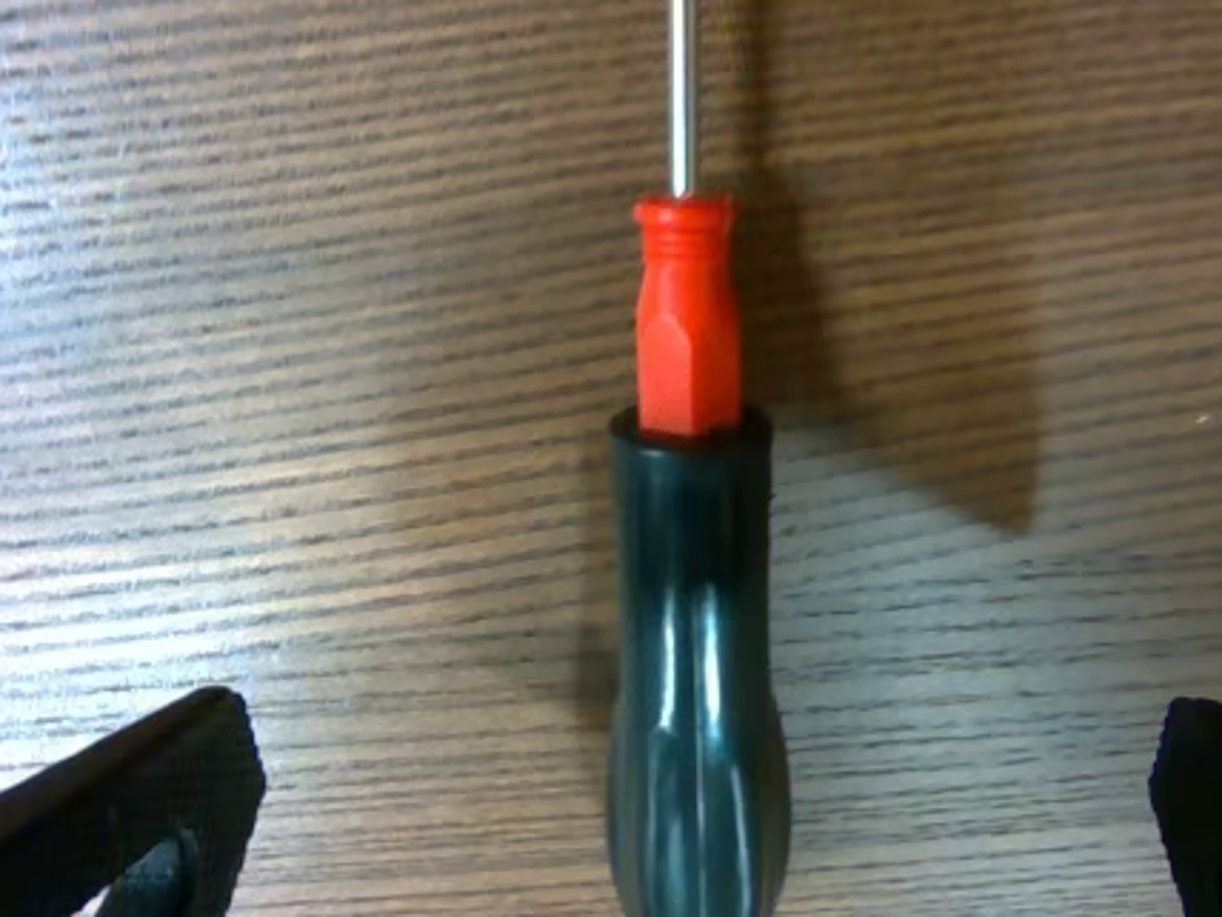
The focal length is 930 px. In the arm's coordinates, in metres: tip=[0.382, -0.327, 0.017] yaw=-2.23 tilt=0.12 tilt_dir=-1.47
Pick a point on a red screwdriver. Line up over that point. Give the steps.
Red screwdriver: pixel (700, 801)
Where the gripper would land: (700, 689)
Gap right in the image ≈ 0.000 m
Gap up in the image ≈ -0.015 m
Image right, in the arm's axes = (cos(yaw), sin(yaw)) = (cos(-2.23), sin(-2.23)) = (-0.612, -0.790)
Image up, in the arm's axes = (-sin(yaw), cos(yaw)) = (0.790, -0.612)
Move = gap right × image right + gap up × image up = 0.000 × (-0.612, -0.790) + (-0.015) × (0.790, -0.612) = (-0.012, 0.009) m
Target = tip + move = (0.382, -0.327) + (-0.012, 0.009) = (0.370, -0.318) m
Length of the move = √((-0.012)² + 0.009²) = 0.015 m
Already lined up (within 0.02 m)? 0.015 < 0.02, so yes
